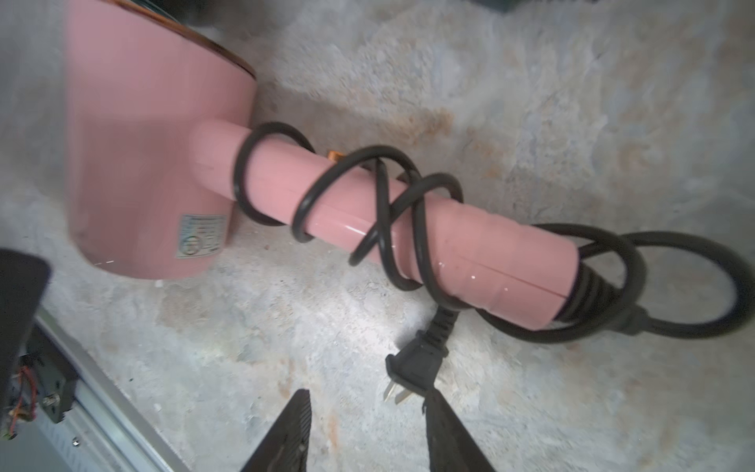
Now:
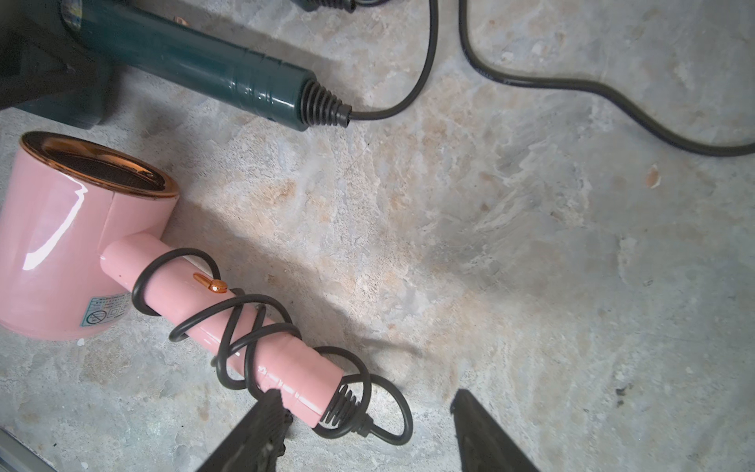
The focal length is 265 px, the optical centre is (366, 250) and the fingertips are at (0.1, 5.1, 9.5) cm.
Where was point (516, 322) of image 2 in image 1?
out of view
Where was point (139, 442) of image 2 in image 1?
[212, 401]
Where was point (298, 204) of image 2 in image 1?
[452, 148]
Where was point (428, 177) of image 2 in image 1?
[711, 119]
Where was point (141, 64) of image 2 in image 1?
out of view
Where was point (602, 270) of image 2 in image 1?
out of view
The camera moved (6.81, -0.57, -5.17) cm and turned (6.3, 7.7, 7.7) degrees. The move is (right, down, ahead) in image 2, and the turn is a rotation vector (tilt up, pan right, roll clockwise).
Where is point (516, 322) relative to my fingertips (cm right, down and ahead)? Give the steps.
Match in image 1: out of view, so can't triangulate
Depth by eye ≈ 16.6 cm
Right of the camera ≈ 9.4 cm
Down from the camera ≈ 4.2 cm
Offset = (right, down, depth) − fingertips = (9.4, 4.2, 16.6) − (0.1, 5.1, 9.5) = (9.3, -0.9, 7.1) cm
Is that point where the fingertips would close? no
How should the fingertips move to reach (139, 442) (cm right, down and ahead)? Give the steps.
Match in image 1: (212, 401)
Lens distortion: small
With the camera's turn undone = (212, 401) rotated by (-6.3, -7.7, -7.7) degrees = (173, 486)
Shift in y = 486 − 442 = 44 px
Pixels from centre = 486 − 250 = 236 px
Depth = (focal length × move down − pixels from centre × move ahead) ÷ shift = (265 × (-0.57) − 236 × (-5.17)) ÷ 44 = (-151.05 − (-1220.12)) ÷ 44 = 1069.07 ÷ 44 = 24.3 cm
Right of the camera ≈ -20.9 cm
Down from the camera ≈ 16.5 cm
Offset = (right, down, depth) − fingertips = (-20.9, 16.5, 24.3) − (0.1, 5.1, 9.5) = (-21.0, 11.4, 14.8) cm
Is that point where the fingertips would close? no
